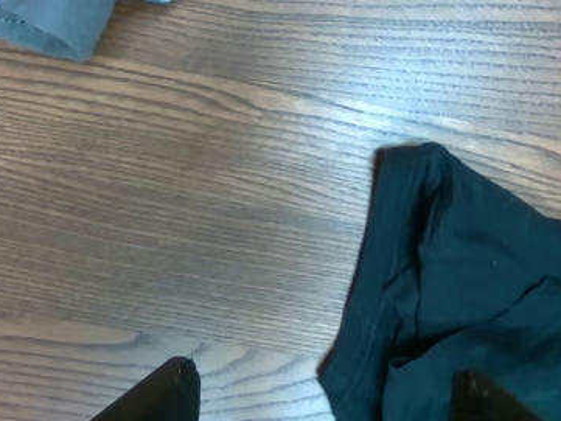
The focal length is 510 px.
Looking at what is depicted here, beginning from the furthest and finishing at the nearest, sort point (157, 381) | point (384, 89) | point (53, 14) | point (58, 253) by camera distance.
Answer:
1. point (58, 253)
2. point (384, 89)
3. point (53, 14)
4. point (157, 381)

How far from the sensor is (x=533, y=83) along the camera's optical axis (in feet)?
0.96

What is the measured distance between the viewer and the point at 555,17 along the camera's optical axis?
0.29 m

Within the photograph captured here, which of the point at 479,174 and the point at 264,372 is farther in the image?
the point at 264,372

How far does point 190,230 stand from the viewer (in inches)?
12.34

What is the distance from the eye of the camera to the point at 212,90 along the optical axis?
0.980 feet

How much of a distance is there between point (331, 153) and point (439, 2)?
108mm

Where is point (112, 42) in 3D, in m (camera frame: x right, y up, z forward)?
(-0.094, 0.095, 0.295)

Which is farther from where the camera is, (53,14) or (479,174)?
(479,174)

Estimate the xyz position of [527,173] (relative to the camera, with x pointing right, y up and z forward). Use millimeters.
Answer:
(155, 23, 303)

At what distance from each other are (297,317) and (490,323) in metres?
0.12

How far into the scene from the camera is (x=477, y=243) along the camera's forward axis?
0.30 m

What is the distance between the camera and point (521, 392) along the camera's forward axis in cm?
31.1

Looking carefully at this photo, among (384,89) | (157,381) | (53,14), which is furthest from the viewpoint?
(384,89)

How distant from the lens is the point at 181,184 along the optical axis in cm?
30.9

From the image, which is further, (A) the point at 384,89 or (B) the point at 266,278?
(B) the point at 266,278

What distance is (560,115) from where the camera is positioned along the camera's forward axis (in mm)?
296

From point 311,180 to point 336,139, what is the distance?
0.096ft

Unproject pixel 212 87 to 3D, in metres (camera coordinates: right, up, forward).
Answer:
(-0.039, 0.072, 0.299)

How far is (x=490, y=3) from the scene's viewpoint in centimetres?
28.6

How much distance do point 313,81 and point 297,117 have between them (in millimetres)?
23

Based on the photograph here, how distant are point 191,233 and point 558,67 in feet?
0.81

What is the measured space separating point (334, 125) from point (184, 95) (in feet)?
0.29
